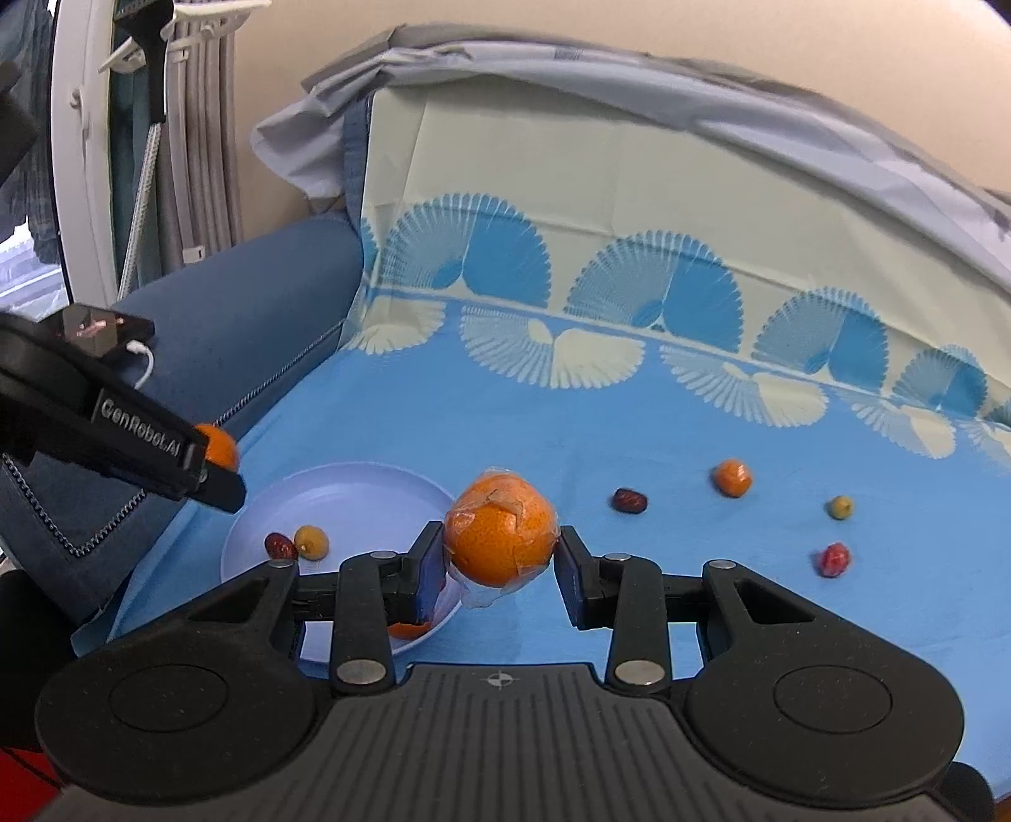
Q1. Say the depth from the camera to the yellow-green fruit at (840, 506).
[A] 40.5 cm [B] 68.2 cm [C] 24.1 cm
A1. A

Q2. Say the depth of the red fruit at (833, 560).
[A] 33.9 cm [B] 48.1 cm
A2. A

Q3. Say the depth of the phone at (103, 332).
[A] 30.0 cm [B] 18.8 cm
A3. A

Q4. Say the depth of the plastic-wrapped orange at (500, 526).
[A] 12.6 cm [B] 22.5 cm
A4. A

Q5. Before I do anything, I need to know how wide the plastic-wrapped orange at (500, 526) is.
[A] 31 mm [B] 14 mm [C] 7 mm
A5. A

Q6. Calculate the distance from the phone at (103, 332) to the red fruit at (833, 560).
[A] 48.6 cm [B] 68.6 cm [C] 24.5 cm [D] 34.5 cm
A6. B

